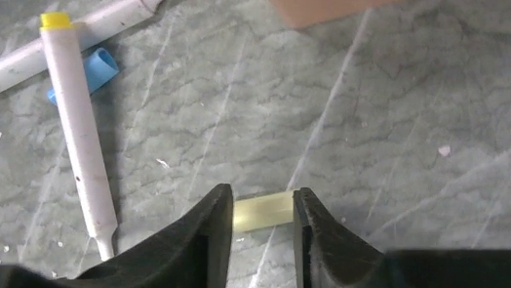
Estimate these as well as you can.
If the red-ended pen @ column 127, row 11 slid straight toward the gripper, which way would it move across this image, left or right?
right
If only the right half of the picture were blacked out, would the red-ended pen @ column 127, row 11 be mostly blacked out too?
no
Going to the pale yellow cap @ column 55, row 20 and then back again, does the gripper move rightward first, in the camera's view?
no
